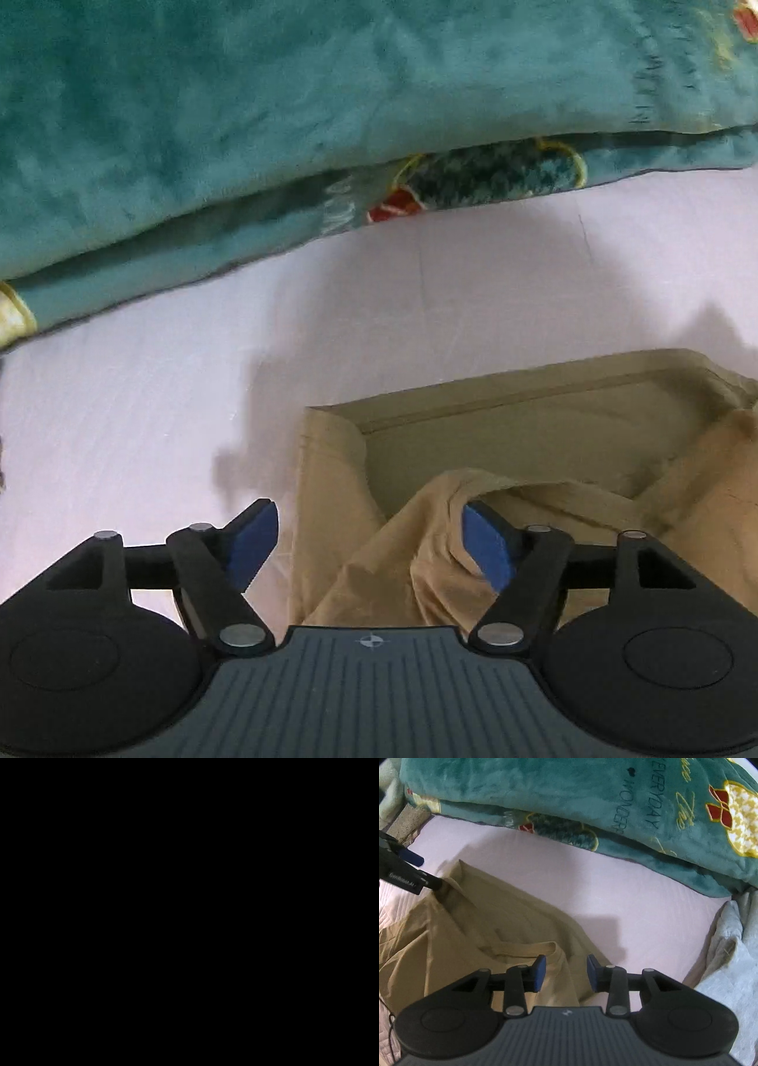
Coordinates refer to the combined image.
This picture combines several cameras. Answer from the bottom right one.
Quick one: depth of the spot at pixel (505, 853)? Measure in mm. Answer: ~338 mm
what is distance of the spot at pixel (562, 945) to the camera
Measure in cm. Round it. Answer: ~27 cm
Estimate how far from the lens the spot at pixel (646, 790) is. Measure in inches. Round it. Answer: ~8 in
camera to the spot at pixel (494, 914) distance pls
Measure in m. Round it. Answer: ~0.29 m
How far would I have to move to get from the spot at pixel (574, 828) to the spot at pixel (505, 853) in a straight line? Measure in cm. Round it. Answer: ~15 cm
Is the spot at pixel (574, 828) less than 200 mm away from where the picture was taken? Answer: Nope
